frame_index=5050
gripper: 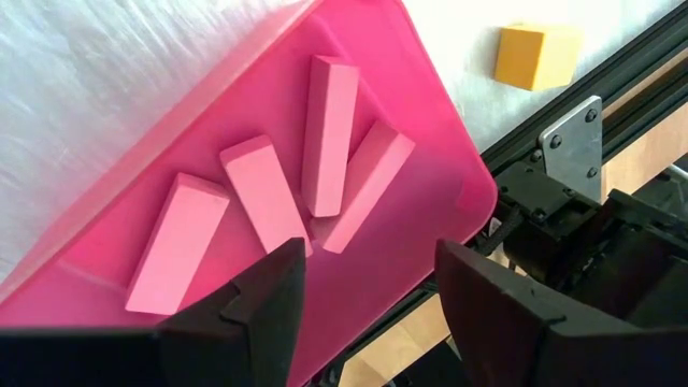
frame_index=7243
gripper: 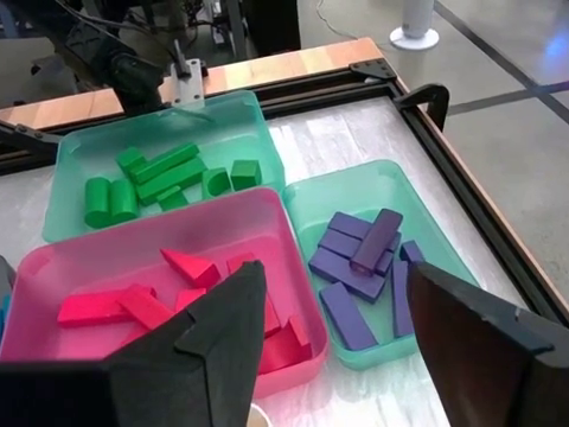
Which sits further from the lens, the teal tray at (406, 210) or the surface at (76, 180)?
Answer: surface at (76, 180)
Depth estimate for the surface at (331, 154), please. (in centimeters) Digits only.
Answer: 52.6
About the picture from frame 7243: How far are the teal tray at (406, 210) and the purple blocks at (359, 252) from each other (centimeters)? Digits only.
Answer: 6.9
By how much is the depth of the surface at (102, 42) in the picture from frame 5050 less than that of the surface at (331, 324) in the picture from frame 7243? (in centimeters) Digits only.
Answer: 23.2
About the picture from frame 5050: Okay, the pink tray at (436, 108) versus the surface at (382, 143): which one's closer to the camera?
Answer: pink tray at (436, 108)
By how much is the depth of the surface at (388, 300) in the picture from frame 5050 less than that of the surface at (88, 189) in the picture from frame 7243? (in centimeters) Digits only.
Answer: 31.2
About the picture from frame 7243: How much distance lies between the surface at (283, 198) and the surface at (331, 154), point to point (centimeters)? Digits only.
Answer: 15.5
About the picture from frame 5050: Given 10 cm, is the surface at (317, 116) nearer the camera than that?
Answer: No.
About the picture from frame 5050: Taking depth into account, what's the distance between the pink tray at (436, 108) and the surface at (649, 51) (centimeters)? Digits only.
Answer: 20.8
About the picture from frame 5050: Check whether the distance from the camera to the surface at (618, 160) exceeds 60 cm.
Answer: No.
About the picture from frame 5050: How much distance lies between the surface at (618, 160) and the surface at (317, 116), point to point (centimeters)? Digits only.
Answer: 29.8
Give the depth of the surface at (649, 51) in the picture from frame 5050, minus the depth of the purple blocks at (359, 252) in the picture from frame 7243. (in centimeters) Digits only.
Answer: -14.8
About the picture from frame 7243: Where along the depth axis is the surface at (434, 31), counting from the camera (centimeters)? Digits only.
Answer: 211.6
